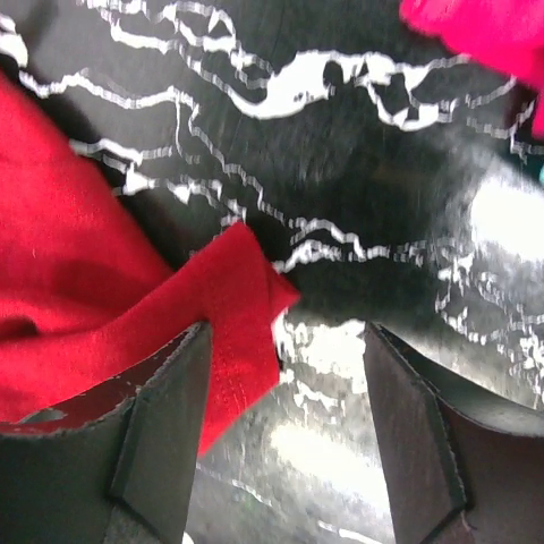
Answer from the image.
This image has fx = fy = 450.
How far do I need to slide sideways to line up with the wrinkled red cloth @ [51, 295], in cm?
Maybe 8.6 cm to the left.
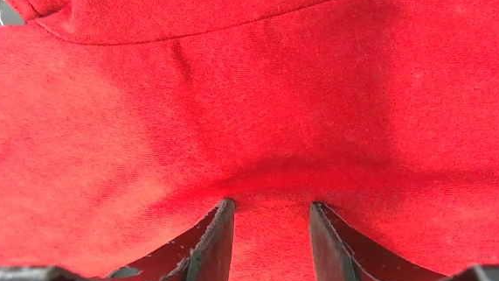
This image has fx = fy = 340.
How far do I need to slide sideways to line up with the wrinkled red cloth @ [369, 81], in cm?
Maybe 3.7 cm to the right.
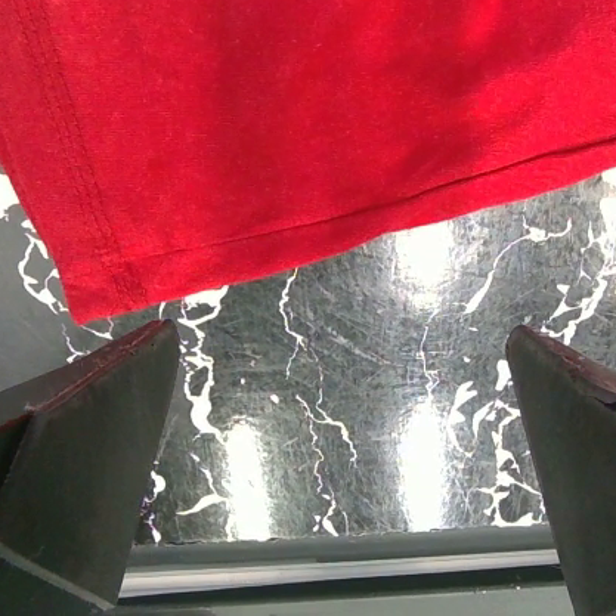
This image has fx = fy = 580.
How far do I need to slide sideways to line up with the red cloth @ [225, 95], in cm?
Maybe 3.7 cm to the left.
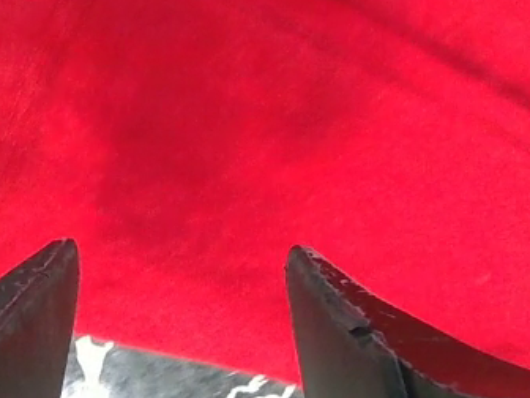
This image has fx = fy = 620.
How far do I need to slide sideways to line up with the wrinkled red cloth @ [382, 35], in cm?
Maybe 5.4 cm to the right.
